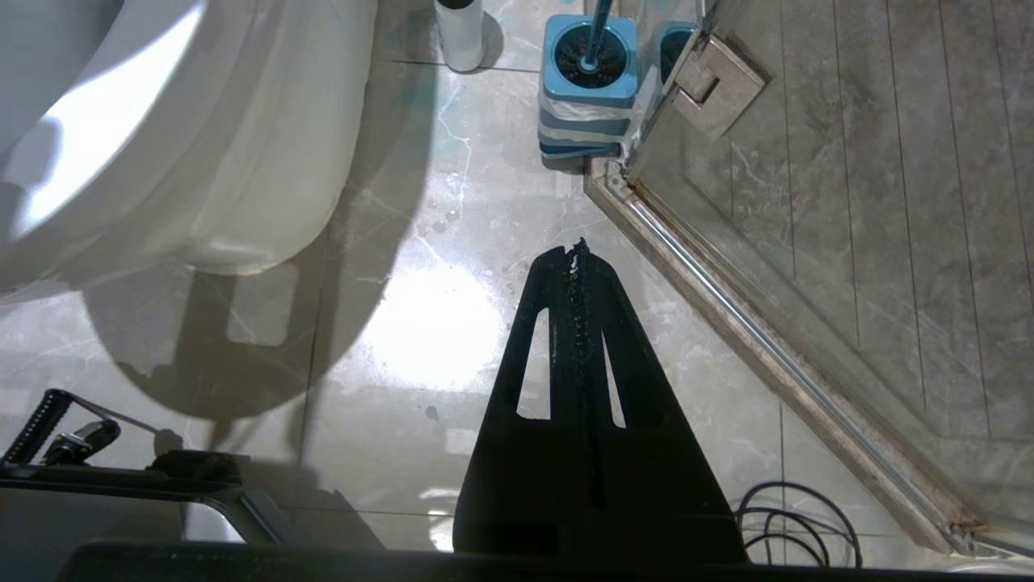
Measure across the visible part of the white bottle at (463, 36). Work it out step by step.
Real size: about 5.3 cm
Edge pixels: (439, 36), (481, 36)
Size in pixels = 481 - 439 = 42 px
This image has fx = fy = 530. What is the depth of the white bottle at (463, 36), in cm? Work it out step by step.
Depth = focal length * real size / size in pixels = 530 * 5.3 / 42 = 66.9 cm
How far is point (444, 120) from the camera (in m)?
0.715
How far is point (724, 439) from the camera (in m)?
0.639
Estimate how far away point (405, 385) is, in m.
0.642
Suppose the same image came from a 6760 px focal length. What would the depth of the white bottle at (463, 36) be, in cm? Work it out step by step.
Depth = focal length * real size / size in pixels = 6760 * 5.3 / 42 = 853.0 cm
